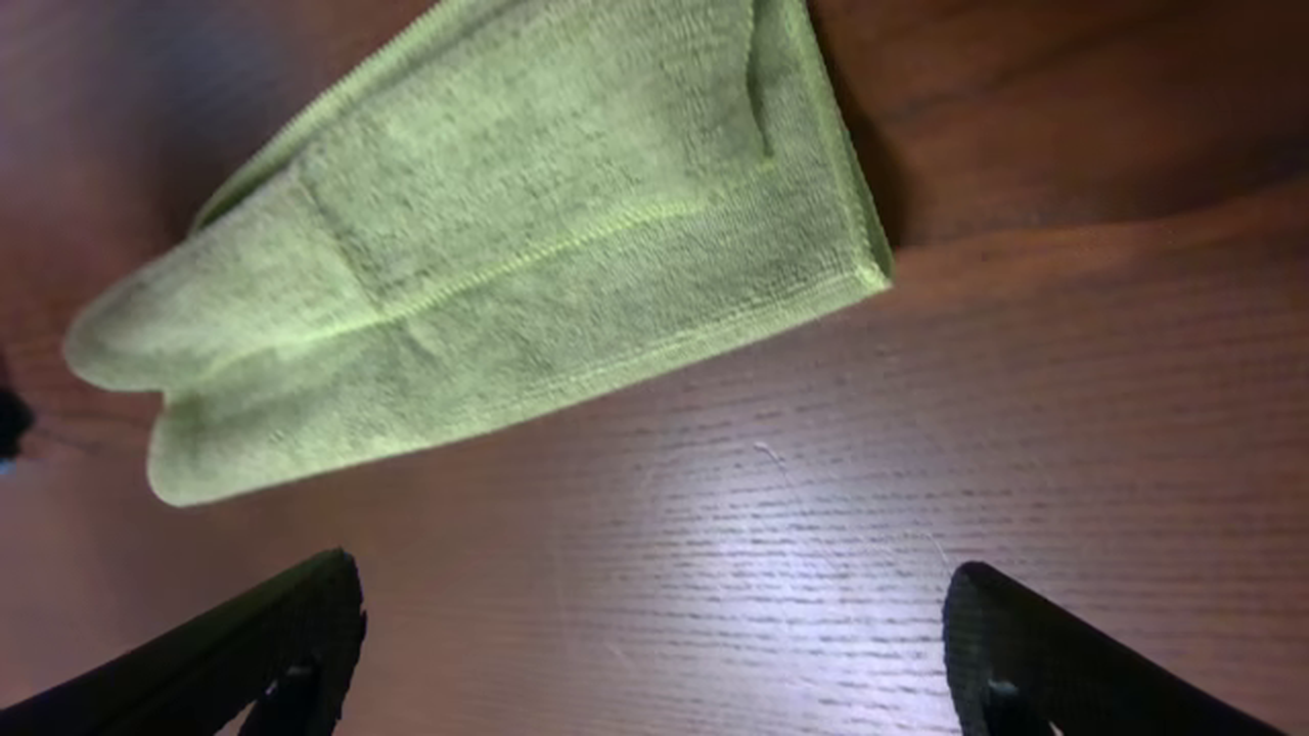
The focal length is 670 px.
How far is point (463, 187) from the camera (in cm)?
19.6
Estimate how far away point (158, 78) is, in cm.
26.8
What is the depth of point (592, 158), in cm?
17.2
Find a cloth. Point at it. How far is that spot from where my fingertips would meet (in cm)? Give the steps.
Where the fingertips would meet: pixel (647, 609), depth ≈ 9.5 cm
Cloth: pixel (557, 207), depth ≈ 18.5 cm
Ahead = object depth − fingertip depth = 18.5 − 9.5 = 9.0 cm
Right of the fingertips ≈ -2.5 cm
Down from the fingertips ≈ -7.9 cm
Straight-line distance = √(ahead² + right² + down²) = √(9.0² + (-2.5)² + (-7.9)²) = 12.2 cm
